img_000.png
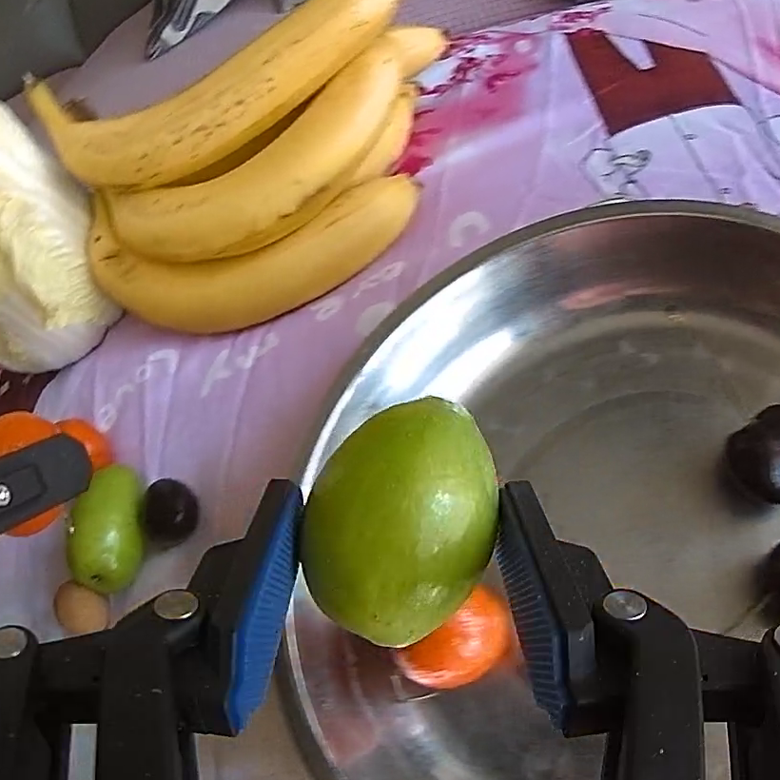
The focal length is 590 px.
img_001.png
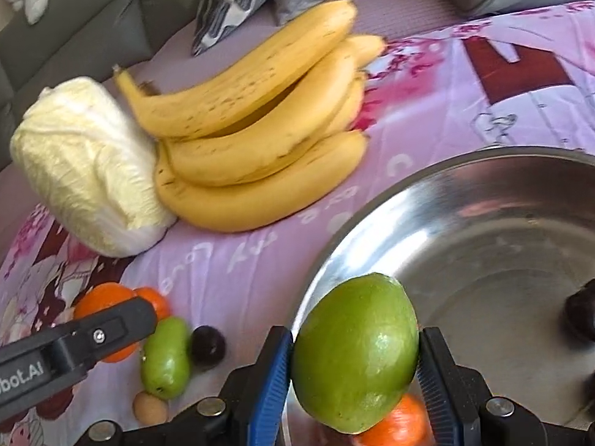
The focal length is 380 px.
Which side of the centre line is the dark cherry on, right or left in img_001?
left
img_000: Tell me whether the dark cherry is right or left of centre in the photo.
left
